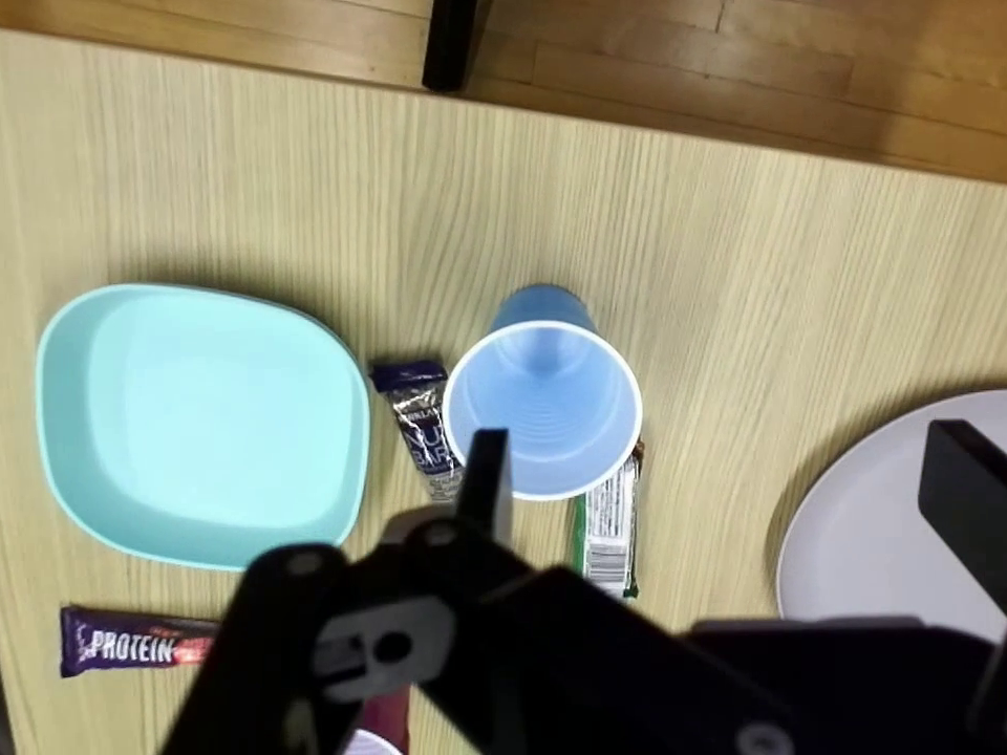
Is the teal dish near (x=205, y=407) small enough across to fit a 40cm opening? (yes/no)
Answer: Yes
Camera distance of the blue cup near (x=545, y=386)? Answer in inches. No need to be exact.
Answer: 18
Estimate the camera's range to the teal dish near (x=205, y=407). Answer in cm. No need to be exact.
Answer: 47
